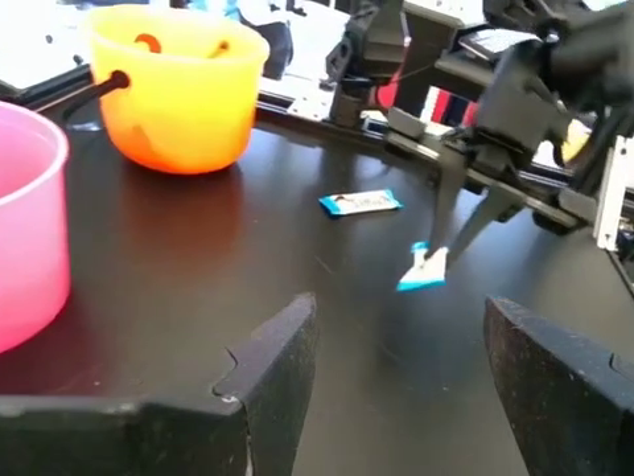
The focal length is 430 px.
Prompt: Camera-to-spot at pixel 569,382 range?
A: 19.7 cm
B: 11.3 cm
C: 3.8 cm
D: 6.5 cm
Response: D

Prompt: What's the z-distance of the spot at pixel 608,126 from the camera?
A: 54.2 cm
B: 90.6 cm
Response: A

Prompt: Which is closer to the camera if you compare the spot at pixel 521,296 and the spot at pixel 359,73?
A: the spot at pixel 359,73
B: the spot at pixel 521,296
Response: B

